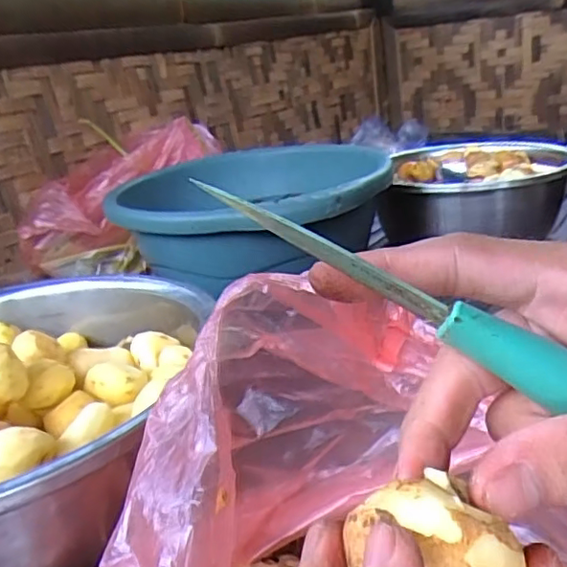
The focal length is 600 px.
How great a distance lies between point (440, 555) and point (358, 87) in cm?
149.7

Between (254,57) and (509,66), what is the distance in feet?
2.033

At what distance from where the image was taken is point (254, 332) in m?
0.270

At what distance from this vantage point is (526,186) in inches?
28.20

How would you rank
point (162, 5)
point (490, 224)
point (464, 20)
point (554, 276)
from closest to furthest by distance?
1. point (554, 276)
2. point (490, 224)
3. point (162, 5)
4. point (464, 20)

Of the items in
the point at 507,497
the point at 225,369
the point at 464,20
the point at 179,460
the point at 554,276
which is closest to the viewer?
the point at 507,497

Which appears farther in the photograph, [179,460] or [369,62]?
[369,62]

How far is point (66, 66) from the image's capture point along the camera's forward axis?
905mm

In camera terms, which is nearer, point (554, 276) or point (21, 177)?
point (554, 276)

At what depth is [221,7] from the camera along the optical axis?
1329 millimetres

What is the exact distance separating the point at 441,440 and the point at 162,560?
9.8 centimetres

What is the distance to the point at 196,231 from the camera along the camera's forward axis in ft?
1.998

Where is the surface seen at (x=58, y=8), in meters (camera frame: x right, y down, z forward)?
(-0.348, -0.426, 0.932)

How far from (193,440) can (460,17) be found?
148.0cm

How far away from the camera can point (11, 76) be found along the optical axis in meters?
0.835

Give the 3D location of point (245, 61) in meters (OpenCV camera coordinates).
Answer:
(-0.076, -0.447, 1.211)

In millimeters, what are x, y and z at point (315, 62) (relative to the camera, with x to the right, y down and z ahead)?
(74, -510, 1389)

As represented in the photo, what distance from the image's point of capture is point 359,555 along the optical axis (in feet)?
0.445

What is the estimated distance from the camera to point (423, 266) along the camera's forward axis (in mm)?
179

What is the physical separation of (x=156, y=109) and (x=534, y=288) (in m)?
0.957

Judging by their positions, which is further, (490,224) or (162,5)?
(162,5)

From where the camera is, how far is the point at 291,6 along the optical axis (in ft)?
4.257

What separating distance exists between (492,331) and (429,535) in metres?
0.058
